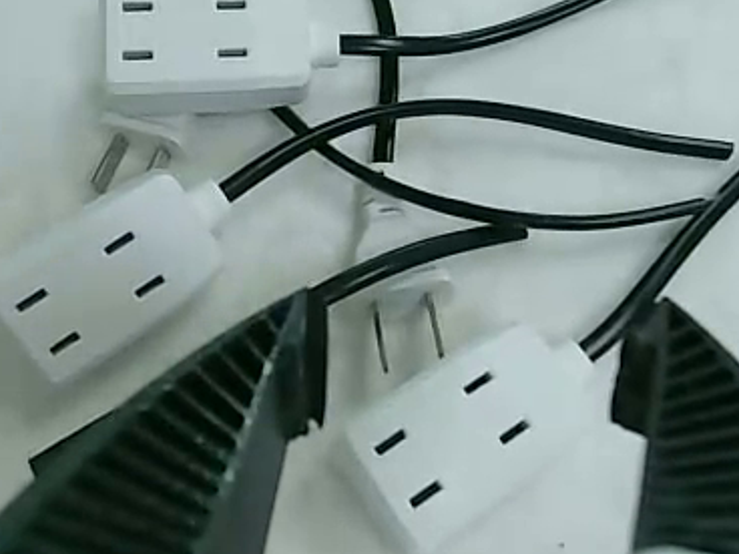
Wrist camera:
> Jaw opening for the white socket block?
Approximately 30 millimeters
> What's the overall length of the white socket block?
Approximately 57 millimeters
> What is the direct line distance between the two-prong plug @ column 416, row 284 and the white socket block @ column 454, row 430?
Approximately 36 millimeters
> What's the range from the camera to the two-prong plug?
Approximately 205 millimeters
